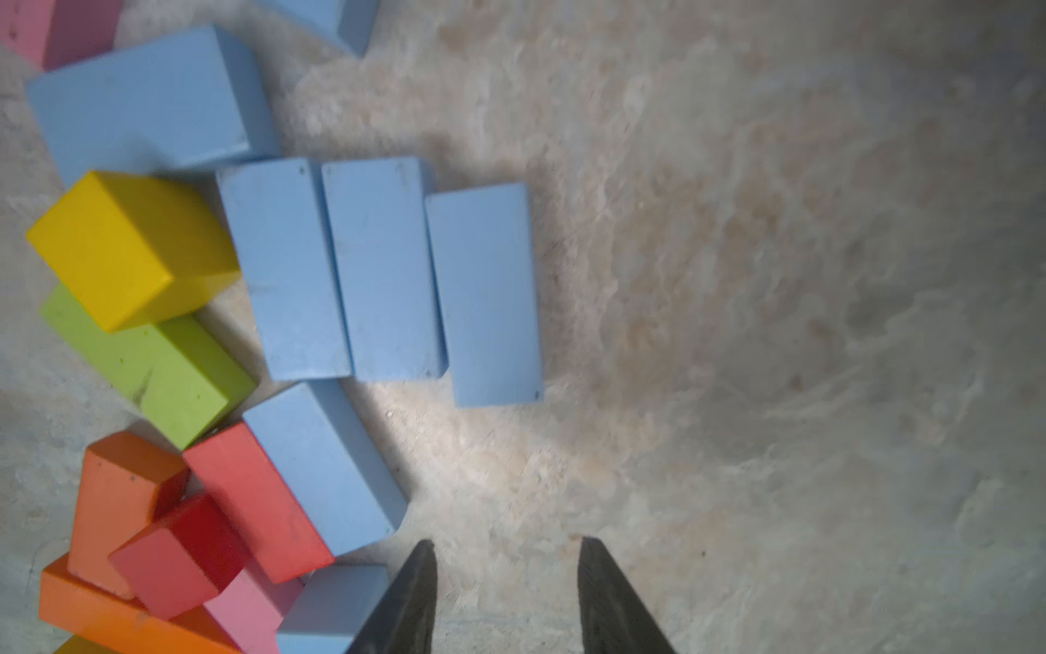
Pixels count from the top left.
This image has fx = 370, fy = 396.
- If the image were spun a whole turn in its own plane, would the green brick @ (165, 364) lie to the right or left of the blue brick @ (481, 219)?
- left
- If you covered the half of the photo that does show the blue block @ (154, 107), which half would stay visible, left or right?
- right
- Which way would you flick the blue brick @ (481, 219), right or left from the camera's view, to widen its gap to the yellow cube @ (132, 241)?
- right
